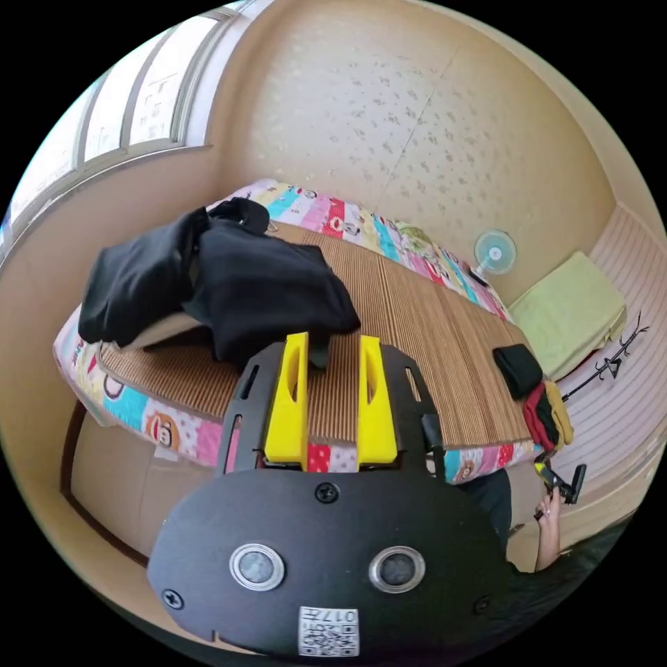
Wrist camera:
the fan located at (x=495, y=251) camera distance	116.8 centimeters.
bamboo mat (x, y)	(x=417, y=327)
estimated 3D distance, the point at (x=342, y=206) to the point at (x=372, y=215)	25.2 centimeters.
